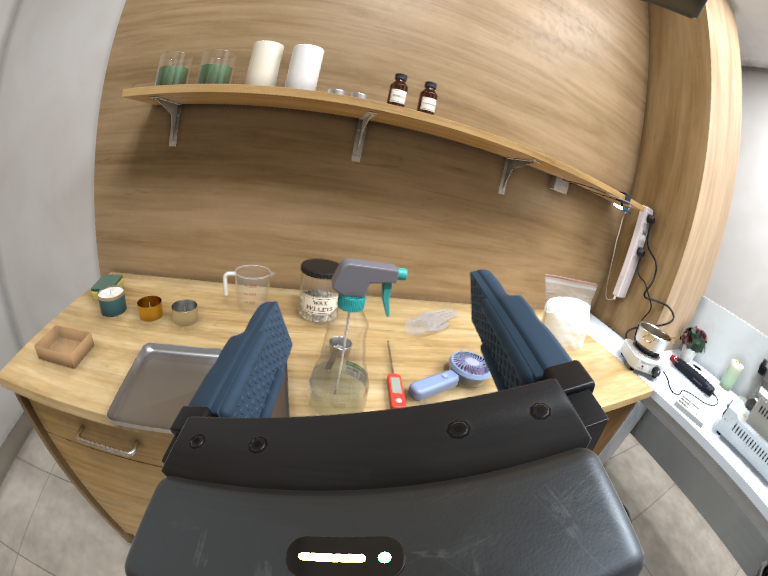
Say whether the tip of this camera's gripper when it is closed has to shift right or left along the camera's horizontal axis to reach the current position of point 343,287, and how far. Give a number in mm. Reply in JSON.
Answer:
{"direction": "left", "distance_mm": 45}

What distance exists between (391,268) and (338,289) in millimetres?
70

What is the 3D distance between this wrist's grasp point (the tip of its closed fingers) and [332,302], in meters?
0.541

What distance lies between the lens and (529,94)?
727mm

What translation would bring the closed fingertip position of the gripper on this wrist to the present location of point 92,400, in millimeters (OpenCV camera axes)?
(-447, 163, 155)

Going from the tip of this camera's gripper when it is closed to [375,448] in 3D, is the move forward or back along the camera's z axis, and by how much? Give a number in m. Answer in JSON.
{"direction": "back", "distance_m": 0.097}

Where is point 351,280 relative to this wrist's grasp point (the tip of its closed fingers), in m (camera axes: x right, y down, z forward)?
(-0.035, -0.020, 0.221)

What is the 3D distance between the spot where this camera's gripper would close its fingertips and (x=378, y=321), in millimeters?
607

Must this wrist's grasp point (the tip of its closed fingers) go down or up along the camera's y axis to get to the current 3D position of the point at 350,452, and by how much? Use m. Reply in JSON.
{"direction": "down", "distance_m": 0.021}

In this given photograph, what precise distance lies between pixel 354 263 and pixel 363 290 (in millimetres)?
36

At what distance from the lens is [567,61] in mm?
693

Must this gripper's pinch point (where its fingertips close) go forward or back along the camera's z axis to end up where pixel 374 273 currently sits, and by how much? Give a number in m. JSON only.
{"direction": "forward", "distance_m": 0.224}

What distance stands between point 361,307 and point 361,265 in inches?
2.19

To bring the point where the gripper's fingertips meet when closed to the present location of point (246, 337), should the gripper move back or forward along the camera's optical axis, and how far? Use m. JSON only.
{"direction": "back", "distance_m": 0.034}

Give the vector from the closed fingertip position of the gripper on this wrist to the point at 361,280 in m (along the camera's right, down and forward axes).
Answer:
(-0.023, -0.020, 0.224)

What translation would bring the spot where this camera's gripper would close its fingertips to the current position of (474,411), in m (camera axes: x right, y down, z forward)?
(0.023, 0.014, -0.093)

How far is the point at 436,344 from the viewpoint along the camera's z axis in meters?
0.703

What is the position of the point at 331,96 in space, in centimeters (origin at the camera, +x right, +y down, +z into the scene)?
(-10.0, -36.4, 51.0)

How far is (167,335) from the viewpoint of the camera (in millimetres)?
513

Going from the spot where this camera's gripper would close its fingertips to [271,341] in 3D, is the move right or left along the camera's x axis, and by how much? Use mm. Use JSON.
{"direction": "left", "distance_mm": 47}
